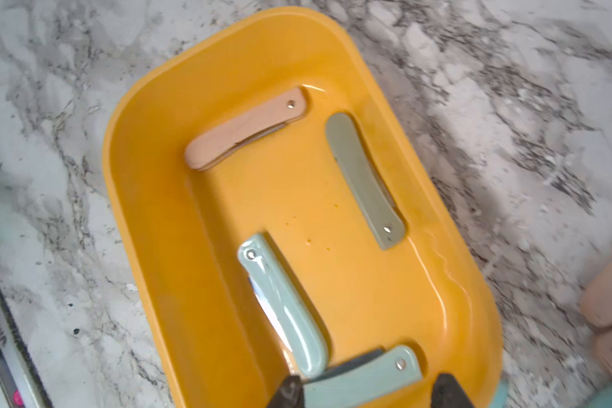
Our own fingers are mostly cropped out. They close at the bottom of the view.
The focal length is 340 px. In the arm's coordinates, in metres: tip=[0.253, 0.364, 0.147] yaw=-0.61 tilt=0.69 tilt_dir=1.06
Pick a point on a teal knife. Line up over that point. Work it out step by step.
Teal knife: at (375, 377)
Spot straight below the gripper: (375, 332)
Gap right in the picture ≈ 0.001 m
Gap up in the picture ≈ -0.024 m
Picture right, in the arm's axes = (cos(yaw), sin(yaw)) = (cos(-0.61), sin(-0.61)) = (0.820, -0.573)
Picture up, in the arm's axes = (-sin(yaw), cos(yaw)) = (0.573, 0.820)
Move = gap right × picture right + gap up × picture up = 0.001 × (0.820, -0.573) + (-0.024) × (0.573, 0.820) = (-0.013, -0.020) m
Goal = tip + move = (0.253, 0.364) + (-0.013, -0.020) = (0.240, 0.344) m
Length of the move = √((-0.013)² + (-0.020)²) = 0.024 m
Lined up to begin with (within 0.02 m)? 0.024 ≥ 0.02, so no
